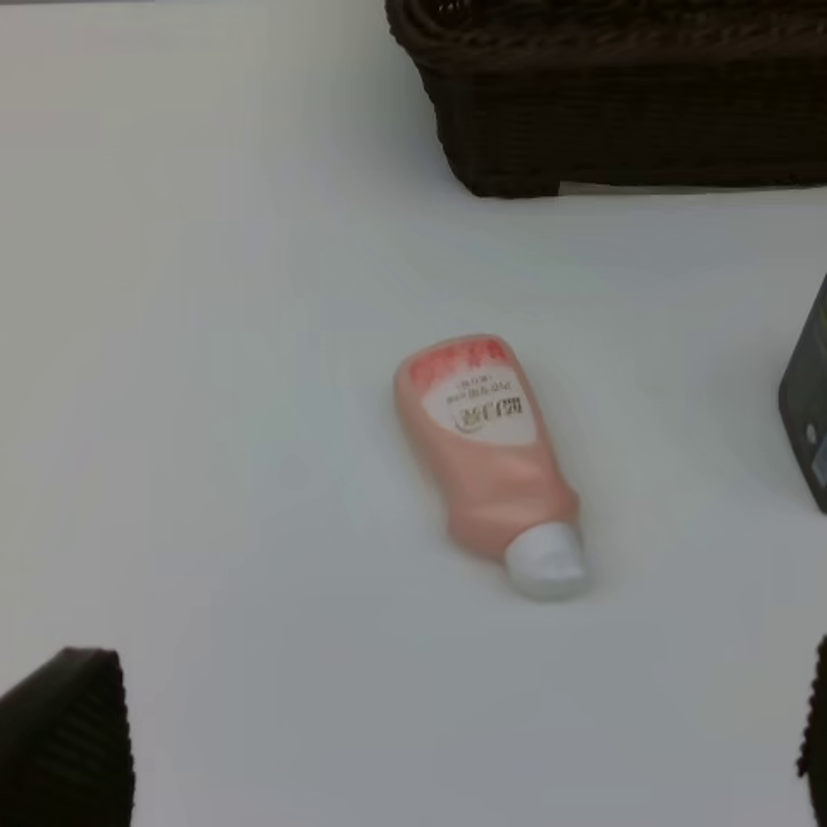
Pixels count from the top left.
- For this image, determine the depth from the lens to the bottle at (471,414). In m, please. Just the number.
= 0.413
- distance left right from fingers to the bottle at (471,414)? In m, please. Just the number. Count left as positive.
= -0.011
